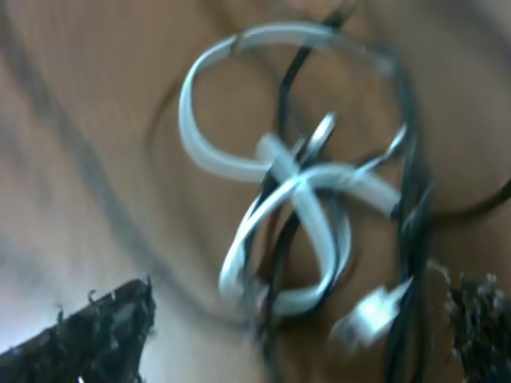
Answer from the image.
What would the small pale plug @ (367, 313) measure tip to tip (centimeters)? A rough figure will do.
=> Around 5 cm.
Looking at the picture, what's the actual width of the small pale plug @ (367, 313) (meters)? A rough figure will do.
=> Around 0.02 m.
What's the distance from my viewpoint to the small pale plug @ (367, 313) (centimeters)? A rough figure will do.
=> Around 19 cm.
